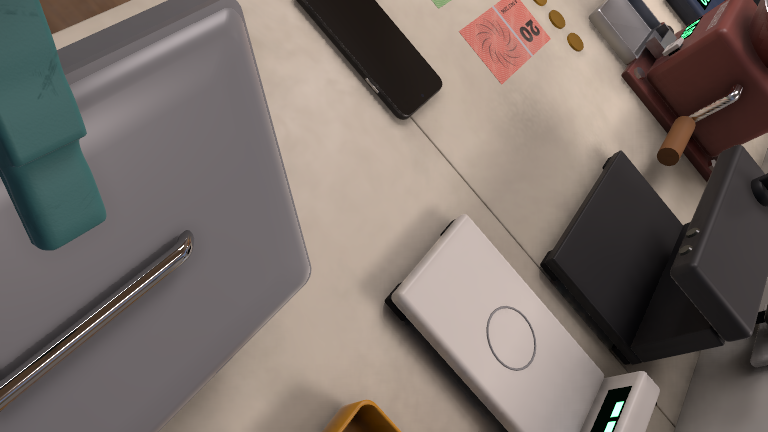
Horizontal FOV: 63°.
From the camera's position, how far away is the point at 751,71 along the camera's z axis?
0.714 m

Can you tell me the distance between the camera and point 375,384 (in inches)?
17.53

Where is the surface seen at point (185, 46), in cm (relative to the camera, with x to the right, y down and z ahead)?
(-7.8, -6.7, 24.8)

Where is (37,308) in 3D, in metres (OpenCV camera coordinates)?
(-0.122, 0.032, 0.221)

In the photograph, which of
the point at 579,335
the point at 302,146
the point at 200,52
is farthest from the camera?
the point at 579,335

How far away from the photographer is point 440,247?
49.5 cm

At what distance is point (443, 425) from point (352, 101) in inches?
10.60

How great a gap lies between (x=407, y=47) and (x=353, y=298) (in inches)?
9.84

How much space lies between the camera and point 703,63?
29.00 inches

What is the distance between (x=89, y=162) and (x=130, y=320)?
6.9 cm

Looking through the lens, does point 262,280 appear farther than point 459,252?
No

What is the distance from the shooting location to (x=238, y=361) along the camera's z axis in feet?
1.310

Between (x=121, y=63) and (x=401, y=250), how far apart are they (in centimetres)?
30.5

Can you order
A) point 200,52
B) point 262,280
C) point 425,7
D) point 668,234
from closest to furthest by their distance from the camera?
point 200,52 → point 262,280 → point 425,7 → point 668,234

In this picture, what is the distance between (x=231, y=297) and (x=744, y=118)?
0.686 metres

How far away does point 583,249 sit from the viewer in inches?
23.27

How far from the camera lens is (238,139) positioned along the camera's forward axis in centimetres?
28.2

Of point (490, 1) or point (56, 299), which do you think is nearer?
point (56, 299)

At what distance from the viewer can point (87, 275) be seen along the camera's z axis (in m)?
0.234

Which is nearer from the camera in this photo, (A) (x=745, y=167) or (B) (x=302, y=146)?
(B) (x=302, y=146)

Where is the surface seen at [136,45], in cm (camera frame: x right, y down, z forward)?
(-9.2, -6.4, 23.5)

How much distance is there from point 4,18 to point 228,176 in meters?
0.140

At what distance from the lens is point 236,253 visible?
0.298 meters
